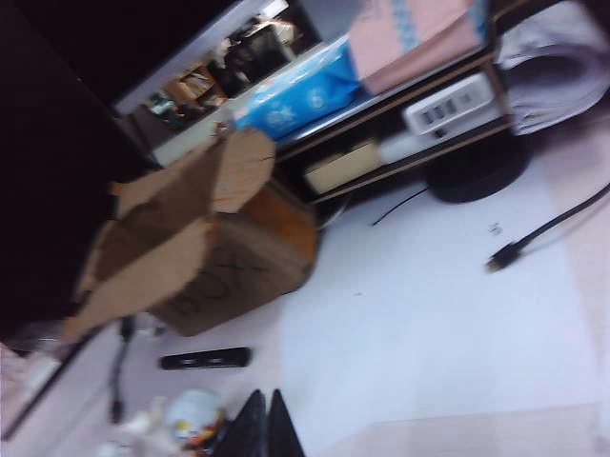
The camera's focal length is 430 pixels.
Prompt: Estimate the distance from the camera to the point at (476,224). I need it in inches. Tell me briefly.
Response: About 14.9 in.

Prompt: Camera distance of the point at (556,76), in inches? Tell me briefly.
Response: Estimated at 14.0 in.

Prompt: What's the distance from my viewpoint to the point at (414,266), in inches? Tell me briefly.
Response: Close to 15.0 in.

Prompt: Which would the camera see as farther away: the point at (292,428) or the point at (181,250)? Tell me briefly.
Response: I think the point at (181,250).

